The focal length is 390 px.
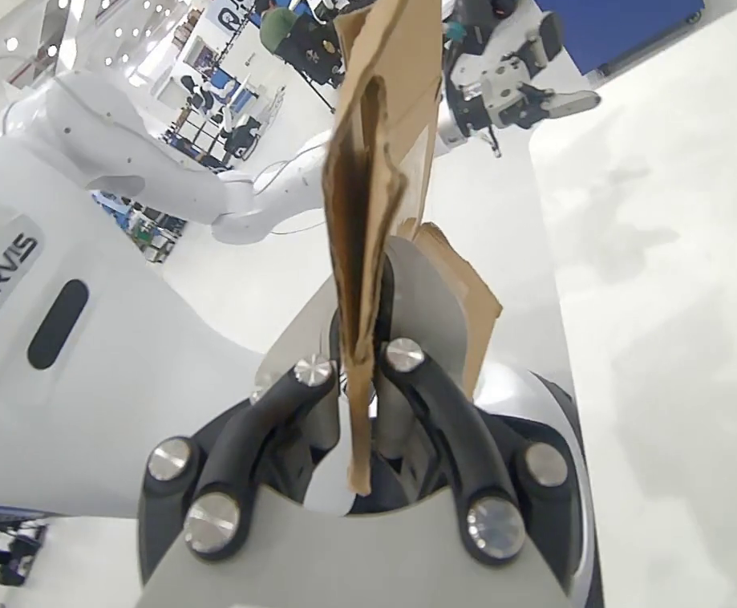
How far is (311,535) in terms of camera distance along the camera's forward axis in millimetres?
62

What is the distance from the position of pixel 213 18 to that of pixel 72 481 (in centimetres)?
601.6

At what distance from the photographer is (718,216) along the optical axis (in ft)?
1.335

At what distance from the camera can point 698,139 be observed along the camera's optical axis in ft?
1.472

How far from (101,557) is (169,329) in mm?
3211

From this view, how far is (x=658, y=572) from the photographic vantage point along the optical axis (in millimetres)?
344

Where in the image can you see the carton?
(378, 123)

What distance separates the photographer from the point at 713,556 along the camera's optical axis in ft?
1.058

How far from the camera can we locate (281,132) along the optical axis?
4.287m

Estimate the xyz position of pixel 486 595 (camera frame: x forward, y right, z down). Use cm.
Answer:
(5.6, 1.6, 4.0)

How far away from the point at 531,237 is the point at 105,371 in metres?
1.338

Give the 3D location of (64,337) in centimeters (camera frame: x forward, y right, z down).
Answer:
(26.3, -21.6, 2.5)

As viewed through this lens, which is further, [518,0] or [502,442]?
[518,0]

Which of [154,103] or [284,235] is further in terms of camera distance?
[154,103]

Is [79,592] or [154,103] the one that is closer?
[79,592]

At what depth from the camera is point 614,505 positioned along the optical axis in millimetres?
386

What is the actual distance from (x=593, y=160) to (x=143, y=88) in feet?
20.098

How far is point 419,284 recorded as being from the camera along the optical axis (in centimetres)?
10.5
